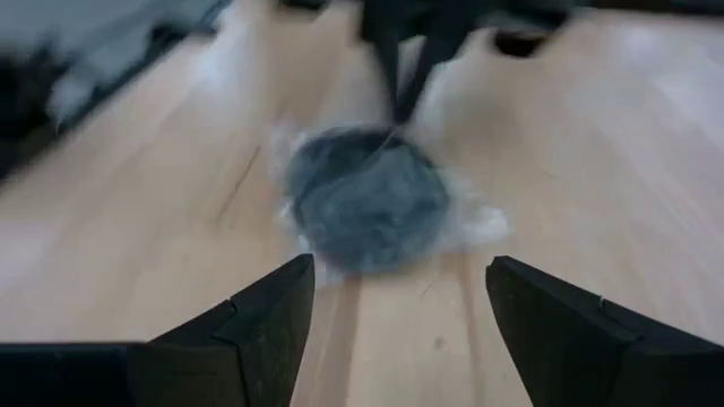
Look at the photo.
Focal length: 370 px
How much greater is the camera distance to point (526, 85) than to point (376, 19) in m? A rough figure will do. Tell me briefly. 0.10 metres.
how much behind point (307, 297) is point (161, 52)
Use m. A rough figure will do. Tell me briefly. Roughly 0.21 metres.
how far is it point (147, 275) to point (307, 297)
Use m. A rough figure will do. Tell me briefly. They're about 0.10 metres apart.
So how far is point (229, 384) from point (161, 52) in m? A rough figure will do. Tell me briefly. 0.33 metres
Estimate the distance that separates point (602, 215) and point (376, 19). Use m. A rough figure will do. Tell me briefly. roughly 0.16 metres
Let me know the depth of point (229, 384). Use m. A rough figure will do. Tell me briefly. The camera is 0.06 metres from point (229, 384).
